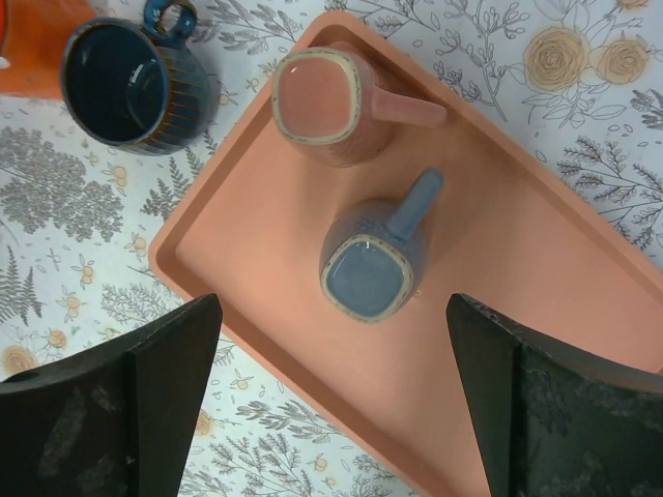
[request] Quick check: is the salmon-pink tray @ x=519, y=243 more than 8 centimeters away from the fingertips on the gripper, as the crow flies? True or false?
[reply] true
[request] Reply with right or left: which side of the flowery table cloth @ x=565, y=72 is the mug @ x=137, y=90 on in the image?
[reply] left
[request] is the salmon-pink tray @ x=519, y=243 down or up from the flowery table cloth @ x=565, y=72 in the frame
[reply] down
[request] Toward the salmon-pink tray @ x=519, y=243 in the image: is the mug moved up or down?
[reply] down
